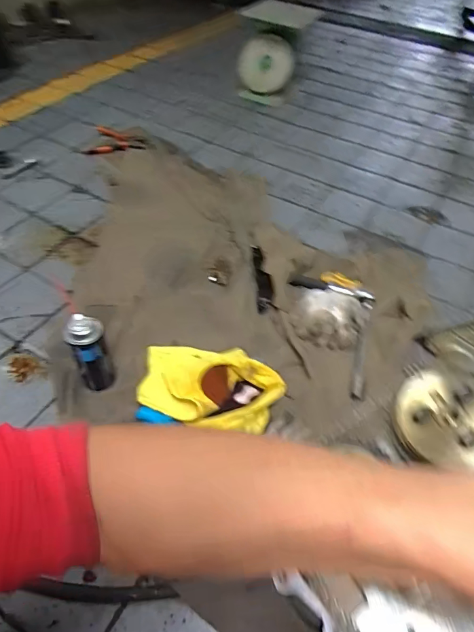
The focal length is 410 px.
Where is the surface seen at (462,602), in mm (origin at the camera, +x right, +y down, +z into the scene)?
(141, 180, 255)

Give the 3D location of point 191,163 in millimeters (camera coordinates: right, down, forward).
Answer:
(-129, -435, 1161)

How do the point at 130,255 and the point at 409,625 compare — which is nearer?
the point at 409,625

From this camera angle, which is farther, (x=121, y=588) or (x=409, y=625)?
(x=121, y=588)

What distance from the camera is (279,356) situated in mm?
827

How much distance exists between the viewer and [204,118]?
4.739ft

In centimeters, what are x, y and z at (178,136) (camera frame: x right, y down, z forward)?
(-18.1, -55.3, 125.3)

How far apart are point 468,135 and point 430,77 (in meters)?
0.741

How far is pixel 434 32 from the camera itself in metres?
2.006

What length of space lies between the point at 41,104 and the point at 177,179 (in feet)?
1.968

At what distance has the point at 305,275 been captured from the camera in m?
0.919

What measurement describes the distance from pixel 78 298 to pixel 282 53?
3.623 feet

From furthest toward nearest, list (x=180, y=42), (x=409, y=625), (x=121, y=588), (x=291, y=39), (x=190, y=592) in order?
1. (x=180, y=42)
2. (x=291, y=39)
3. (x=190, y=592)
4. (x=121, y=588)
5. (x=409, y=625)

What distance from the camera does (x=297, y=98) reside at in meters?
1.552

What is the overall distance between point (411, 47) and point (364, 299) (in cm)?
180.9

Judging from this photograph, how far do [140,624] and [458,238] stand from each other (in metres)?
1.051

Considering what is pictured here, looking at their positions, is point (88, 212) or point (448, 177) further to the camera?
point (448, 177)

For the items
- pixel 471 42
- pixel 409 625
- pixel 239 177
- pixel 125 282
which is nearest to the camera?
pixel 409 625

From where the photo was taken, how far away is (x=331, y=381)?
774 mm

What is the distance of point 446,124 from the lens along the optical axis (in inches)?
56.13

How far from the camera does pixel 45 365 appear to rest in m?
0.745

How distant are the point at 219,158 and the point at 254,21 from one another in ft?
1.438

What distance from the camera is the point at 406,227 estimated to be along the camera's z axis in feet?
3.543
